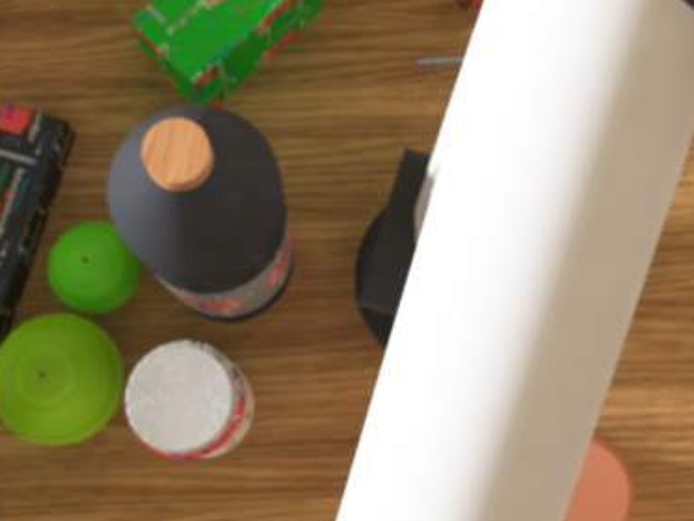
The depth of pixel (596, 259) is 37 cm.
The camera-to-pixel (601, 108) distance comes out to 35 cm.
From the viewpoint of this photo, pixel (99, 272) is 78 cm away.
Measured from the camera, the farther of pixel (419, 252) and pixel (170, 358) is pixel (170, 358).
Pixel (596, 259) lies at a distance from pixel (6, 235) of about 53 cm.
